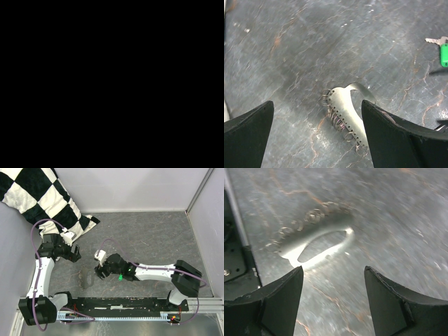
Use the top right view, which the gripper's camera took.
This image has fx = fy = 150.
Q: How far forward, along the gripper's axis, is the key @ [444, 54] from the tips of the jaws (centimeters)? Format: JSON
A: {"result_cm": 16.5}
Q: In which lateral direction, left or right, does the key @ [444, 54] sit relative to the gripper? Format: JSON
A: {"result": "right"}
